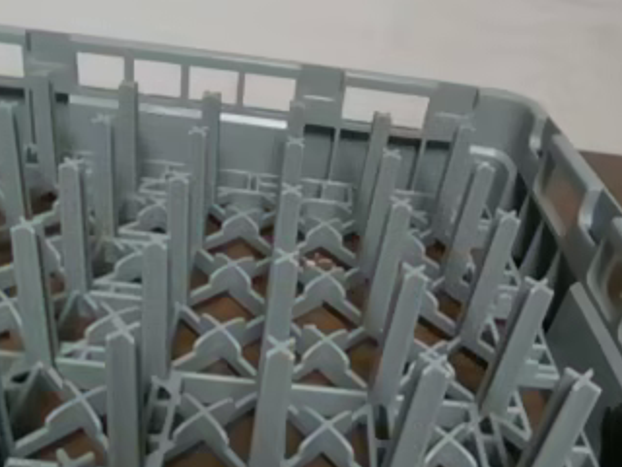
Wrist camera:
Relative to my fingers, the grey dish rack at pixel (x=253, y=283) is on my left.
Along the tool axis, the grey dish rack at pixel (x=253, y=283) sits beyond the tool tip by 248 millimetres.
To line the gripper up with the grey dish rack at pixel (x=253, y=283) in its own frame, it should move 24 millimetres left and 130 millimetres down.
